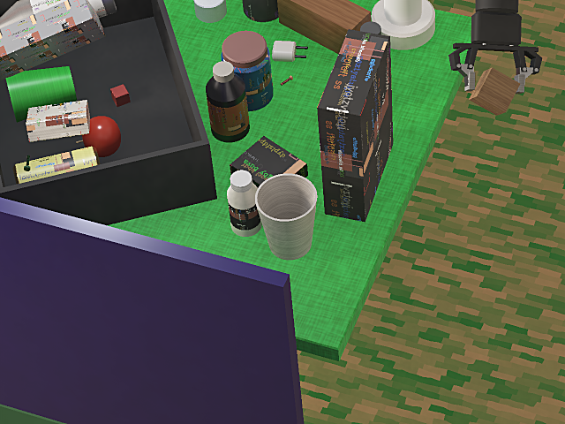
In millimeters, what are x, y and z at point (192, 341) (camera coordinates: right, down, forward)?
(-110, 159, 2356)

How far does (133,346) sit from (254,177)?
414mm

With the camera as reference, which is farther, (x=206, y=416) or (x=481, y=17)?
(x=206, y=416)

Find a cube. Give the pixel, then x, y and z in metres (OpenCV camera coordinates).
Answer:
[120,95], at (-0.242, -0.174, 2.860)

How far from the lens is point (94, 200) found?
8.810 ft

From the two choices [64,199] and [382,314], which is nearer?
[64,199]

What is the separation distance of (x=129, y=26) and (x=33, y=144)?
27.2cm

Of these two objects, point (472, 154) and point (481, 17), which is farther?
point (472, 154)

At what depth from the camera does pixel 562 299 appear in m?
3.460

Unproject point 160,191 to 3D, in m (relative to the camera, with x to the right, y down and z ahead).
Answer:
(-0.173, -0.029, 2.707)

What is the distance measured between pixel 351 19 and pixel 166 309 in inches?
28.68

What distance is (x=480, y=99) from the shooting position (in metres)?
2.325

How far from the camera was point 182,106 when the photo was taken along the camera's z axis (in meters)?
2.863

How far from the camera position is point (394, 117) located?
9.284 ft

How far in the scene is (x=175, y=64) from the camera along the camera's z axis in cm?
280.4

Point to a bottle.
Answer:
(243,205)

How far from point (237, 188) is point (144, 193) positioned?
15.1 cm

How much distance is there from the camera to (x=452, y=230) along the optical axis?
357.6 centimetres

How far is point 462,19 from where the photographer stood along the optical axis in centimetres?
295.1
